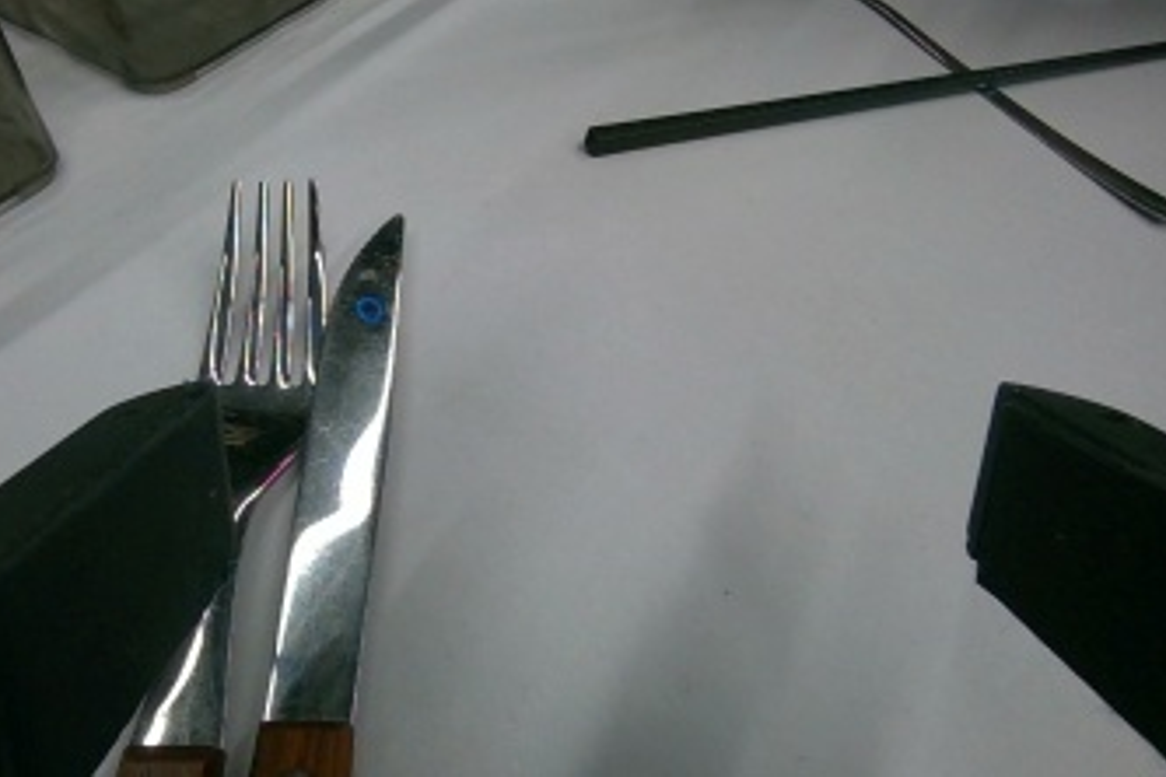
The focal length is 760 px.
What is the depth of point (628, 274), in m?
0.179
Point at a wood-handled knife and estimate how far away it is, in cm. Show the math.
Pixel: (348, 446)
Opposite edges: (299, 494), (376, 502)
Span in pixels = √((376 − 299)² + (502 − 494)²) = 77 px
True span ≈ 1.3 cm
Depth = focal length × true span / span in pixels = 760 × 1.3 / 77 = 12.8 cm
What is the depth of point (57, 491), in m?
0.062
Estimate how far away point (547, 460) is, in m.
0.147
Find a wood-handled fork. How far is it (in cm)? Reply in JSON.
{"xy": [264, 278], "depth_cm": 16.5}
